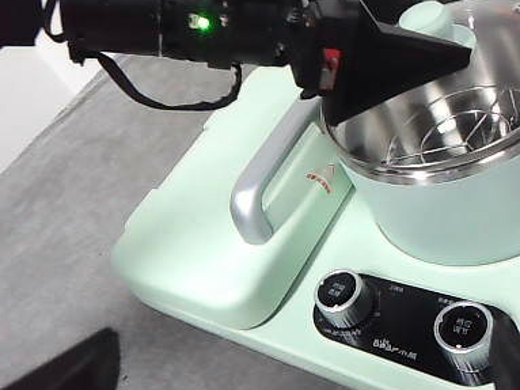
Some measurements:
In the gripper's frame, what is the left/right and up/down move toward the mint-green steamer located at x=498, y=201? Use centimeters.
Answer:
Move the gripper 10.6cm right and 5.0cm down.
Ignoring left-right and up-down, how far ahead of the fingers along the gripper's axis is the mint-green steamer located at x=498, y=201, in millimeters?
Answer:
About 208mm, forward only.
